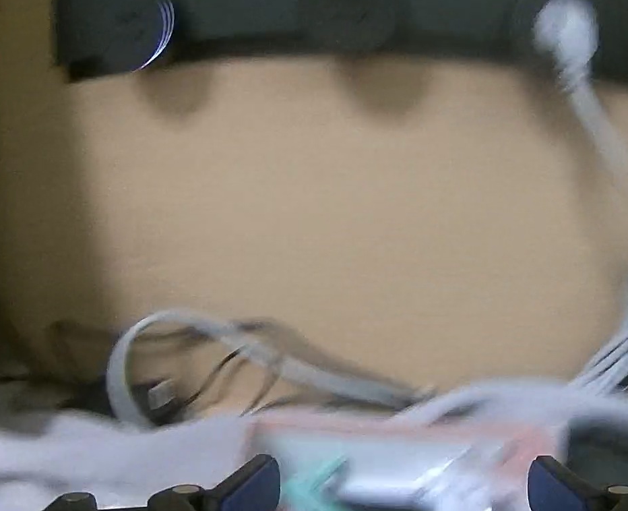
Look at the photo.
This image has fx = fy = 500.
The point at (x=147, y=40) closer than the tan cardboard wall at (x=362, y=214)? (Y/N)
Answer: Y
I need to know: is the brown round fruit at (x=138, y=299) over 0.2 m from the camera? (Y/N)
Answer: Can't see any brown round fruit
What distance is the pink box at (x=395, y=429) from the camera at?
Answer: 0.309 m
